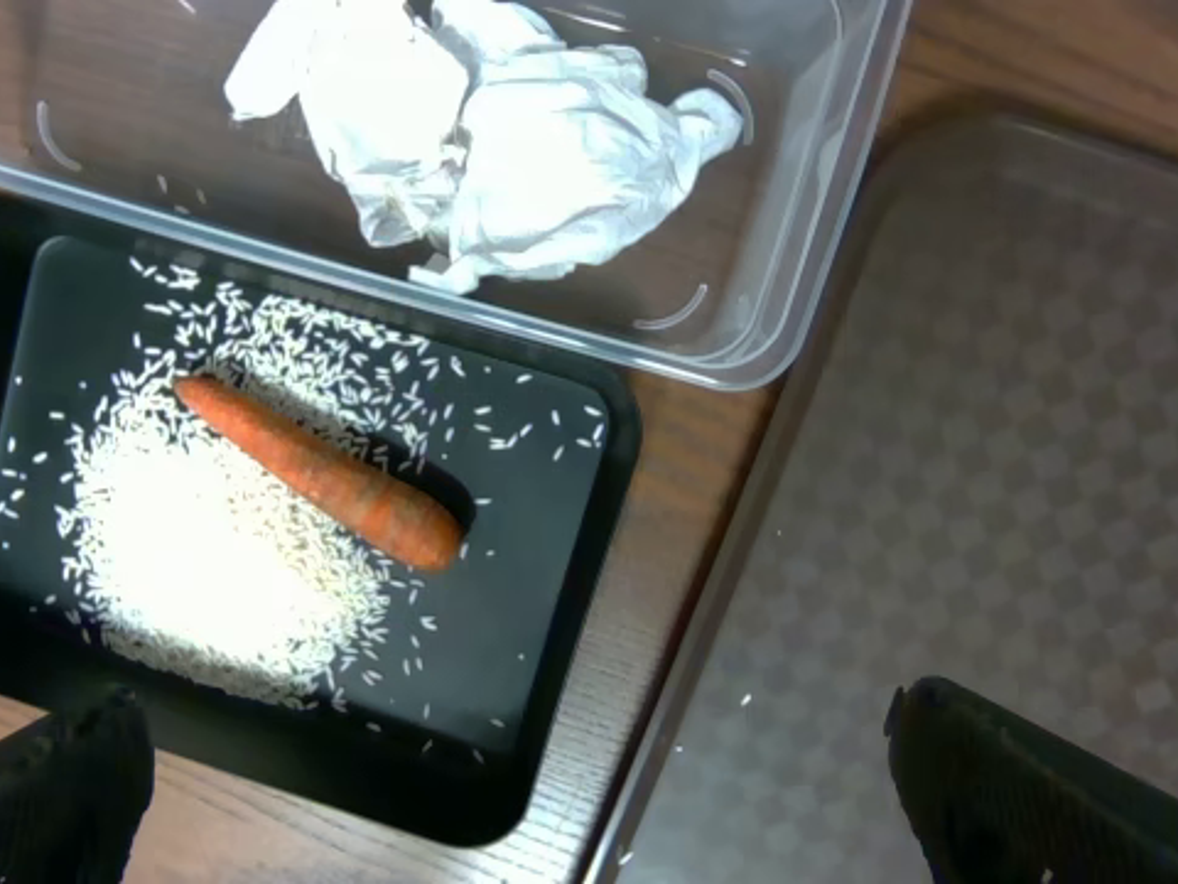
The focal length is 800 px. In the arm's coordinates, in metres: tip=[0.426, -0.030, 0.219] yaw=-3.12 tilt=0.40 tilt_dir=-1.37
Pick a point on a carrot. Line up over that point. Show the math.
Carrot: at (374, 504)
Spot straight below the gripper: (553, 491)
Error right in the picture ≈ -0.067 m
Error up in the picture ≈ -0.004 m
Picture right, in the arm's axes = (cos(yaw), sin(yaw)) = (cos(-3.12), sin(-3.12)) = (-1.000, -0.022)
Picture up, in the arm's axes = (-sin(yaw), cos(yaw)) = (0.022, -1.000)
Move = error right · picture right + error up · picture up = -0.067 · (-1.000, -0.022) + (-0.004) · (0.022, -1.000) = (0.067, 0.005) m
New position = tip + move = (0.426, -0.030) + (0.067, 0.005) = (0.493, -0.025) m
Distance to move = √(0.067² + 0.005²) = 0.067 m
Lined up to begin with (within 0.02 m)? 0.067 ≥ 0.02, so no
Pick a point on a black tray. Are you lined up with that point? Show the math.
Black tray: at (35, 293)
Spot straight below the gripper: (553, 491)
Error right in the picture ≈ -0.219 m
Error up in the picture ≈ 0.079 m
Picture right, in the arm's axes = (cos(yaw), sin(yaw)) = (cos(-3.12), sin(-3.12)) = (-1.000, -0.022)
Picture up, in the arm's axes = (-sin(yaw), cos(yaw)) = (0.022, -1.000)
Move = error right · picture right + error up · picture up = -0.219 · (-1.000, -0.022) + 0.079 · (0.022, -1.000) = (0.221, -0.074) m
New position = tip + move = (0.426, -0.030) + (0.221, -0.074) = (0.647, -0.104) m
Distance to move = √(0.221² + (-0.074)²) = 0.233 m
Lined up (within 0.02 m)? 0.233 ≥ 0.02, so no
